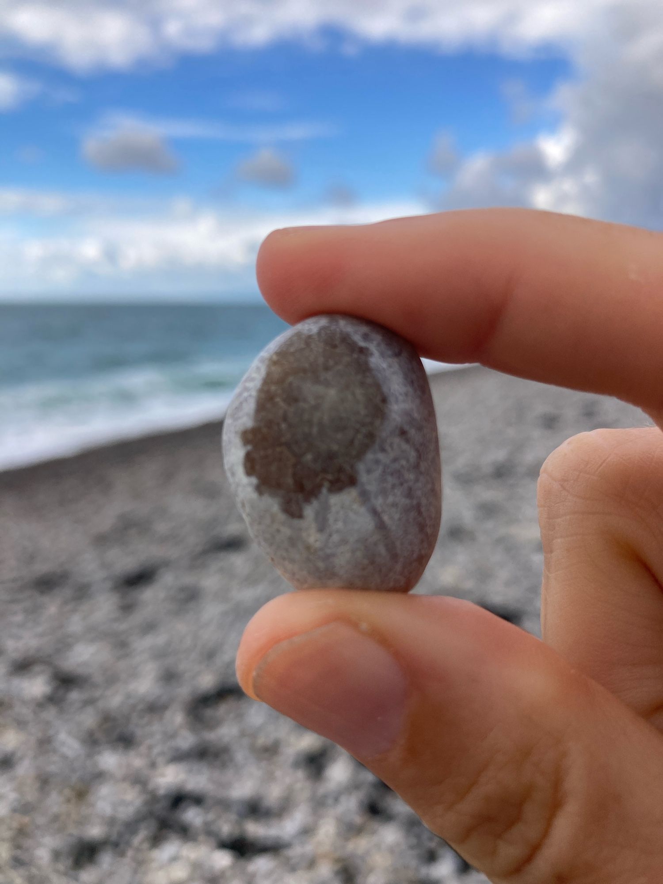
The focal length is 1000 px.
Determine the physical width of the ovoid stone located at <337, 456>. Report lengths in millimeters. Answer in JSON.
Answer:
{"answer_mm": 22}
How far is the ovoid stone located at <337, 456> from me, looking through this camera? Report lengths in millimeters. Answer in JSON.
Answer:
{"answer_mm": 102}
